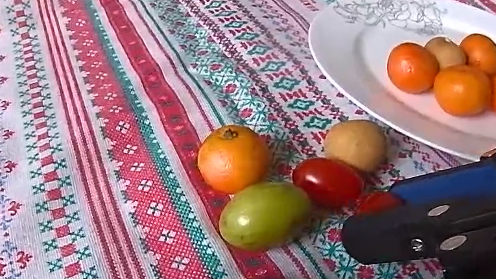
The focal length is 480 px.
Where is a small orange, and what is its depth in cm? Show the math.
Location: (235, 158)
Opposite edges: (201, 174), (264, 142)
Span in pixels = sqrt((264 - 201)^2 + (174 - 142)^2) = 71 px
Physical span ≈ 3.2 cm
Distance = focal length * physical span / span in pixels = 480 * 3.2 / 71 = 21.6 cm
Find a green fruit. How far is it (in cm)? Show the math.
Location: (263, 217)
Opposite edges: (220, 216), (308, 216)
Span in pixels = 308 - 220 = 88 px
Physical span ≈ 3.5 cm
Distance = focal length * physical span / span in pixels = 480 * 3.5 / 88 = 19.1 cm
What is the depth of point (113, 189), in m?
0.224
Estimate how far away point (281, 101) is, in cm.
27.0
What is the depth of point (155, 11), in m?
0.339
